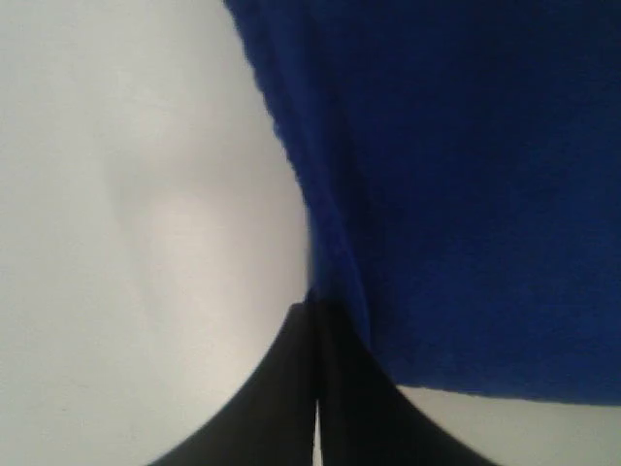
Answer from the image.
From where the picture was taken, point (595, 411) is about 14.6cm away.
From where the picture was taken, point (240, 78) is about 11.5cm away.
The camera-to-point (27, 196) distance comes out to 12.6cm.
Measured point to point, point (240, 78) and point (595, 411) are 14.2cm apart.
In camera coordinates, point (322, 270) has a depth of 12.9cm.
